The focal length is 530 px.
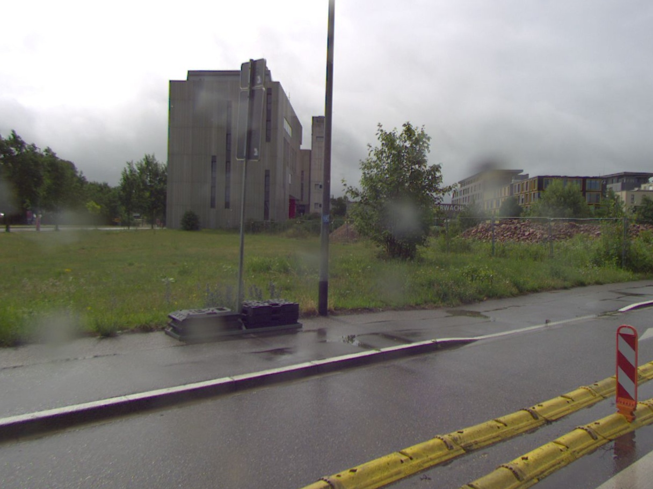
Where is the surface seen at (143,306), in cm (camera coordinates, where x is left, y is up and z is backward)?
(287, -94, -839)

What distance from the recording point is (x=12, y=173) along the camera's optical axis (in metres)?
55.3

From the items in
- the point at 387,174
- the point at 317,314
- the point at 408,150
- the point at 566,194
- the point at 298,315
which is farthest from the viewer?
the point at 566,194

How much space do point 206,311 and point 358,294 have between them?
13.7 ft

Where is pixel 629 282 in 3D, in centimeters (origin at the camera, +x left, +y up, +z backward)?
(-888, -107, -1563)

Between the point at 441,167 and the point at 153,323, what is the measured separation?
15023 millimetres

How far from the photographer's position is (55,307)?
25.4 ft

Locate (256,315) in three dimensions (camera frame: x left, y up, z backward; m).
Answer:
(0.93, -0.91, -7.21)

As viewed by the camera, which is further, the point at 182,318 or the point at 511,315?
the point at 511,315

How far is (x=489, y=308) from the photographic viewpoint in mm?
10458

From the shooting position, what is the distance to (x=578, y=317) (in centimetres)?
970

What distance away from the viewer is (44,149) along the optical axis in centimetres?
6579

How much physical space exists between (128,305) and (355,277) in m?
5.66

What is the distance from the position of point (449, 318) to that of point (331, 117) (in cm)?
381

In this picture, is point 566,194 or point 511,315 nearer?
point 511,315

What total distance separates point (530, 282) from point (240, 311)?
8.83 meters

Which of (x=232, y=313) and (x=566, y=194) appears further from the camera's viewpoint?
(x=566, y=194)

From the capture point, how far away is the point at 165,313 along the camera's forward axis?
743cm

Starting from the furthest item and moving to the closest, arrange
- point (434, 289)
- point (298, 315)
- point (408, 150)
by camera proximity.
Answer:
point (408, 150) > point (434, 289) > point (298, 315)

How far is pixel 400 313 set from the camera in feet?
30.6

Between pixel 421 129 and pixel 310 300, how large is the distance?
43.5ft

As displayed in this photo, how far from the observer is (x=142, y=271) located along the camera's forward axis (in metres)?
15.1

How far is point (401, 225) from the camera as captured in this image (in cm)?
1997
